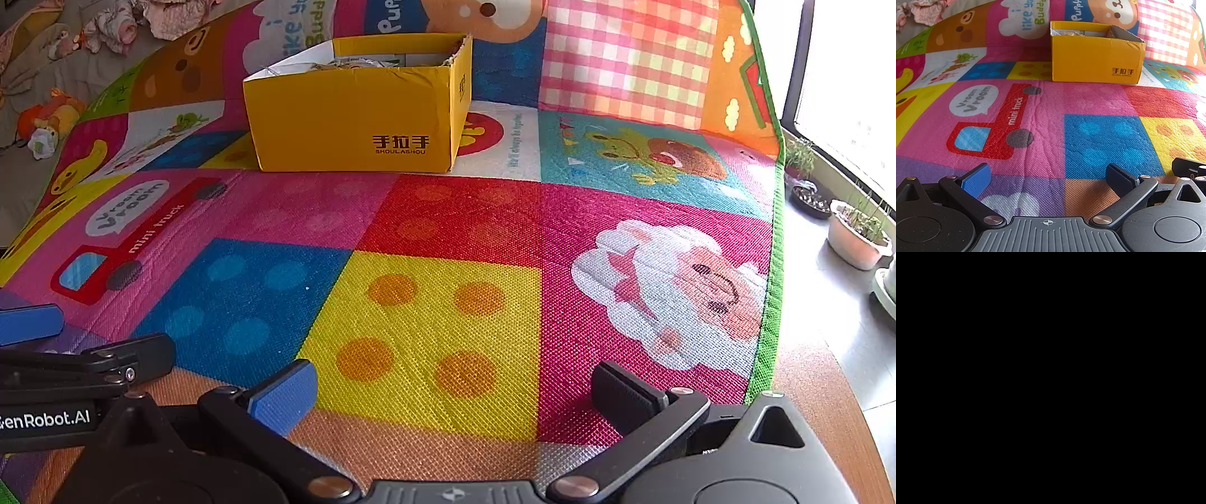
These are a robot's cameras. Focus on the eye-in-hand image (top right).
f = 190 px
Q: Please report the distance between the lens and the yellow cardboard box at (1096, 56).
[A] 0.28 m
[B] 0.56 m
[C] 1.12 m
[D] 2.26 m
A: [A]
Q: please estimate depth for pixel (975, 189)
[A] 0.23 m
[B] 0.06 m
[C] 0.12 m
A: [C]
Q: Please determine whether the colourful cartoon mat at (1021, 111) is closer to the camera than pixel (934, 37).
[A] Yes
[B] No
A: [A]
